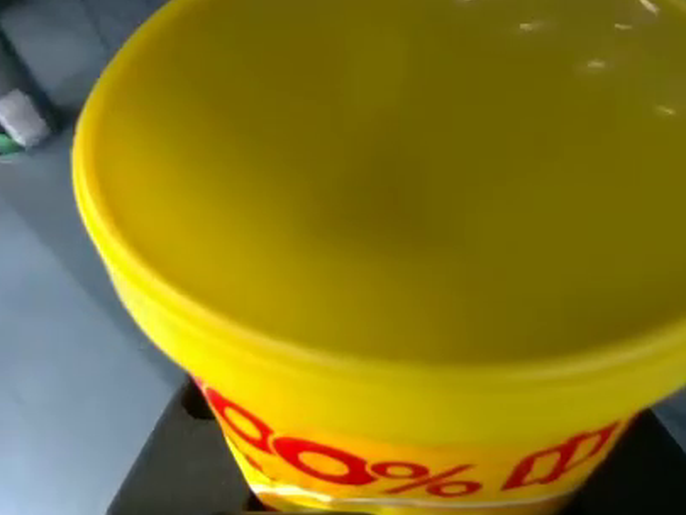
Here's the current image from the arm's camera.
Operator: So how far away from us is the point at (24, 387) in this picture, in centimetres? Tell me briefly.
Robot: The point at (24, 387) has a depth from the camera of 29.7 centimetres.
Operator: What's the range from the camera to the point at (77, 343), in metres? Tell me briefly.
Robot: The z-distance from the camera to the point at (77, 343) is 0.312 metres.
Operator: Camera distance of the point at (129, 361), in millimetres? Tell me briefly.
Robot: Measured from the camera, the point at (129, 361) is 300 millimetres away.
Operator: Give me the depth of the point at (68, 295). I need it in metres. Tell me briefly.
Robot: From the viewpoint of this photo, the point at (68, 295) is 0.334 metres away.
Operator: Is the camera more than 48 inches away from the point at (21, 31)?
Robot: No
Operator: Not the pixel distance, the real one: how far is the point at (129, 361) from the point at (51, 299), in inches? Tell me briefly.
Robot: Going straight from the point at (129, 361) to the point at (51, 299) covers 3.0 inches.
